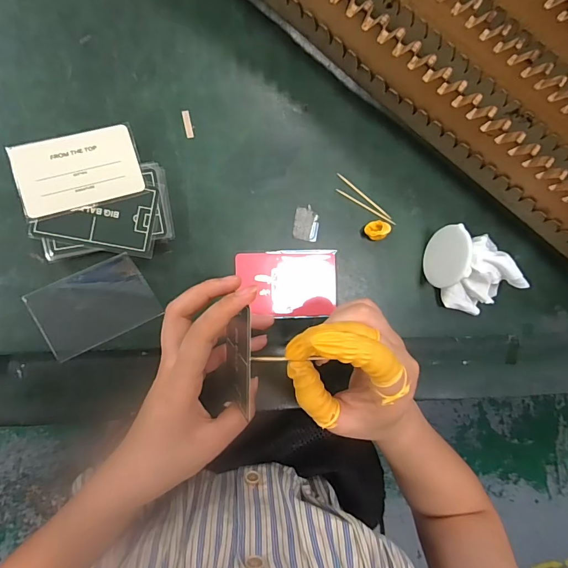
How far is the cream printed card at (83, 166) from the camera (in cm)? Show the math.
Edges: (15, 185), (137, 157)
True span ~ 9.3 cm
Apparent span = sqrt((137 - 15)**2 + (185 - 157)**2) = 125 px
Focal length ~ 380 px
Distance = focal length * true span / apparent span = 380 * 9.3 / 125 = 28.3 cm
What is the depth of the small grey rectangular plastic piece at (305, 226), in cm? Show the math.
Edges: (309, 204), (309, 242)
True span ~ 3.2 cm
Apparent span = 242 - 204 = 38 px
Distance = focal length * true span / apparent span = 380 * 3.2 / 38 = 32.0 cm
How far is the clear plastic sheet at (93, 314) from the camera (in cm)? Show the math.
Edges: (39, 330), (146, 280)
True span ~ 9.2 cm
Apparent span = sqrt((146 - 39)**2 + (330 - 280)**2) = 118 px
Distance = focal length * true span / apparent span = 380 * 9.2 / 118 = 29.6 cm
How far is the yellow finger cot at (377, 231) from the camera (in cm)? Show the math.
Edges: (363, 230), (391, 230)
True span ~ 2.5 cm
Apparent span = 391 - 363 = 28 px
Distance = focal length * true span / apparent span = 380 * 2.5 / 28 = 33.9 cm
